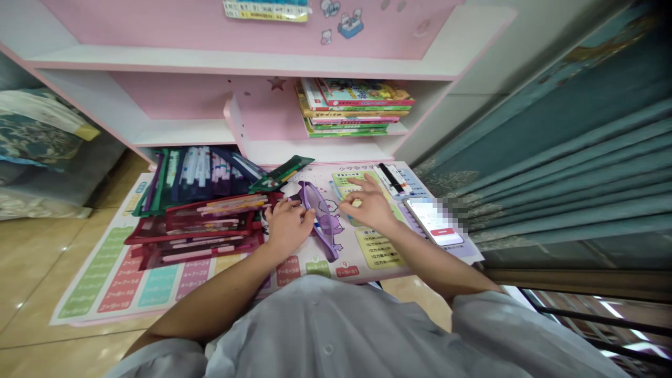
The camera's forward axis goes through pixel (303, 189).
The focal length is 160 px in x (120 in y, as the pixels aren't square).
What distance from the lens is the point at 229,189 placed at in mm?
393

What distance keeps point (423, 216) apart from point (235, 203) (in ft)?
1.544

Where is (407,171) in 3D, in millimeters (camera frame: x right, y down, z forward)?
(339, -77, 533)

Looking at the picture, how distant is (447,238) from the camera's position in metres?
0.385

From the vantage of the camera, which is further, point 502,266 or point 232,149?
point 502,266

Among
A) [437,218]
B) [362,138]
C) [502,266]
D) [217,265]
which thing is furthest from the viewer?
[502,266]

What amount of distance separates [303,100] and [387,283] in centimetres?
115.4

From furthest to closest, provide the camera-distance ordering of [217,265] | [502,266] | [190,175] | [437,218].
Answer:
[502,266], [437,218], [190,175], [217,265]

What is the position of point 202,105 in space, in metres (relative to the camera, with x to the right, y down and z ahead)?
(-0.254, -0.279, 0.410)

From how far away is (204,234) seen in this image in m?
0.324

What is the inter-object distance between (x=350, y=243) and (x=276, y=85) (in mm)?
556

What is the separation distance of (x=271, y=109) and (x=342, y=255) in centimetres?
55.8

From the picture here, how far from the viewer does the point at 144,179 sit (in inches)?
17.41

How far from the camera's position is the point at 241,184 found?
433 mm

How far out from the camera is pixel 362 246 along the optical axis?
1.201 feet

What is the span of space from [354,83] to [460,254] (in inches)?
22.86

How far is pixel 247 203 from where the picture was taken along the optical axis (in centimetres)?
37.8

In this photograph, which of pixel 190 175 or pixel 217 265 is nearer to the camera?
pixel 217 265

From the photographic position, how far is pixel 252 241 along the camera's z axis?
35.0 cm

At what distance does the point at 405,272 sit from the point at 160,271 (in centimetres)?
48.5

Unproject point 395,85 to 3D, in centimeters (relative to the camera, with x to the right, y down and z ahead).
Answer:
(21.8, -32.7, 38.6)

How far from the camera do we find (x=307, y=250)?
350 mm

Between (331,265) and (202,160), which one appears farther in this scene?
(202,160)
